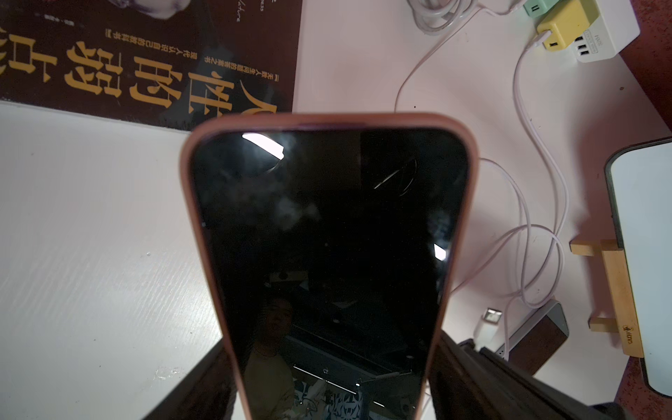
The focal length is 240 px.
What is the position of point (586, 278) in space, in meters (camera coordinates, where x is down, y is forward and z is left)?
(0.114, 0.404, -0.435)

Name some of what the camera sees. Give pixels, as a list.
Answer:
- phone (327, 236)

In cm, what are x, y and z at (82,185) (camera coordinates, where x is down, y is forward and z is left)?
(-1.6, 17.9, 19.2)

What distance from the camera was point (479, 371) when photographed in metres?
0.070

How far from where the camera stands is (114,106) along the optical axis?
170 millimetres

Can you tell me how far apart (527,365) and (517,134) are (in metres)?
0.323

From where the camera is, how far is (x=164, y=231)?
0.199 m

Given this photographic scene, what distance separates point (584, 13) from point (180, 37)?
1.457 feet

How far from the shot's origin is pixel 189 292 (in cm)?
21.0

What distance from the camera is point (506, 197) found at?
0.326 meters

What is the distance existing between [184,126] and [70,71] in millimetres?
74

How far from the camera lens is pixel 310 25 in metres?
0.222

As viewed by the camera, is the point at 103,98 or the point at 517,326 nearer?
the point at 103,98

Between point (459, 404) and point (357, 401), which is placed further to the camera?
point (357, 401)

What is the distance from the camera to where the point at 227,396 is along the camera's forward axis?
82 mm

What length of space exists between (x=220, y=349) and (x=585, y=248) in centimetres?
51.7

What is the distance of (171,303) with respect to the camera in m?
0.206

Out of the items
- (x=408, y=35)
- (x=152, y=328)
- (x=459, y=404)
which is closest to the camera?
(x=459, y=404)
